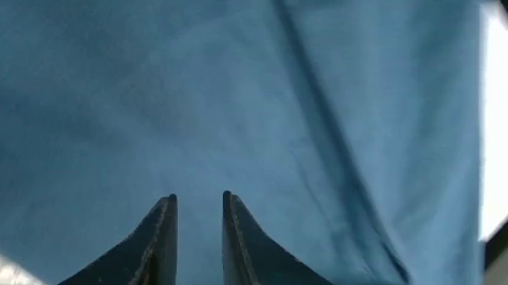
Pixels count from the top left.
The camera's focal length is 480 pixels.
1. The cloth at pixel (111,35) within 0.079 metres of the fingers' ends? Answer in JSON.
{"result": true}
